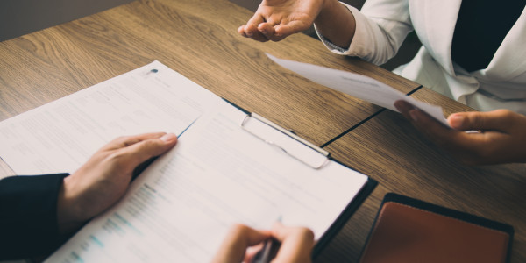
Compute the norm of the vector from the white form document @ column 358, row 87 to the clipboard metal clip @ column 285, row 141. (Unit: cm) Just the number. 12.9
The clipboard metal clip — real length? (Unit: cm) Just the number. 12.9
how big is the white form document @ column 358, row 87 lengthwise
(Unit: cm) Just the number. 25.8
